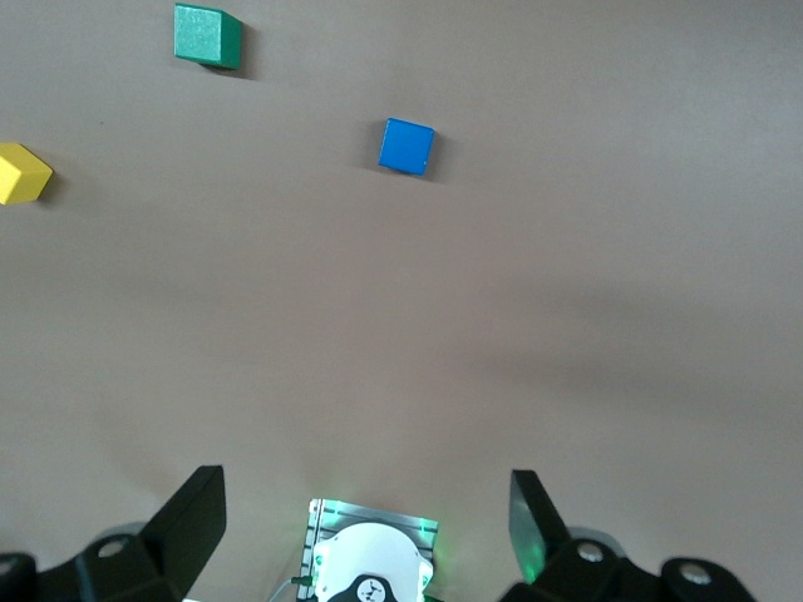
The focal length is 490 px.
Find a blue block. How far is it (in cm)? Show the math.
Location: (407, 146)
Edge pixels: (399, 171), (412, 124)
Apparent span = √((412 − 399)² + (171 − 124)²) = 49 px
Physical span ≈ 5.0 cm
Depth = focal length × physical span / apparent span = 490 × 5.0 / 49 = 50.0 cm
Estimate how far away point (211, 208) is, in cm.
59.7
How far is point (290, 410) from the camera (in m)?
0.685
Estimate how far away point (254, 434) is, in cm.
70.2
